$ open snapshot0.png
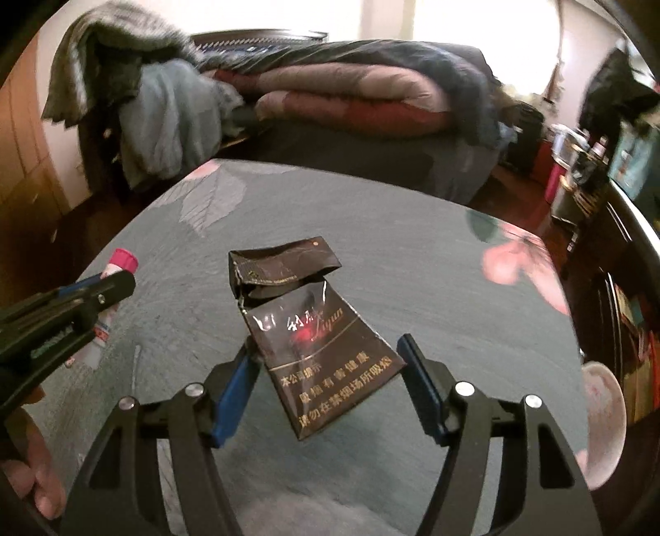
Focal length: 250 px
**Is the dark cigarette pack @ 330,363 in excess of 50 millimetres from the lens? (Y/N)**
Y

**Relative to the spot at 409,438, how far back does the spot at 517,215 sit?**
About 1244 millimetres

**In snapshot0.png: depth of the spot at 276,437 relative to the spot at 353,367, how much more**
About 31 millimetres

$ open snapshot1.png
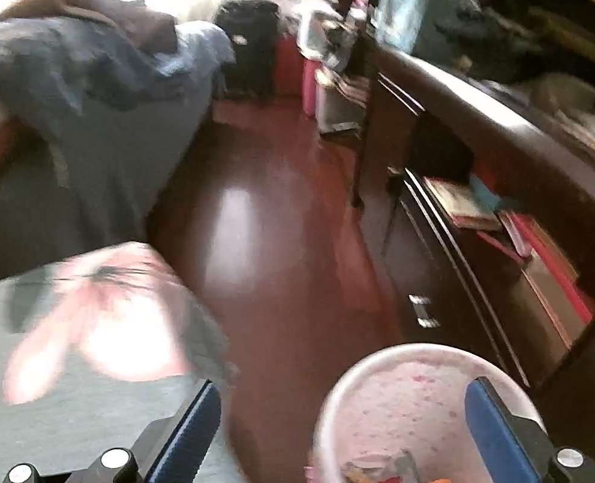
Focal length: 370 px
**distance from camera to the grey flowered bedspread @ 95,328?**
About 241 millimetres

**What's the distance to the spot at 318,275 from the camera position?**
About 1140 millimetres

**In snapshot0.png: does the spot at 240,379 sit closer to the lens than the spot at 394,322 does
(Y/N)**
Y

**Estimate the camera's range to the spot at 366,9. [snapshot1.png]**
About 1388 millimetres

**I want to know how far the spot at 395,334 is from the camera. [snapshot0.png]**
About 184 millimetres

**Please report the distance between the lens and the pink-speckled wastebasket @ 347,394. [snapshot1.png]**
About 312 millimetres

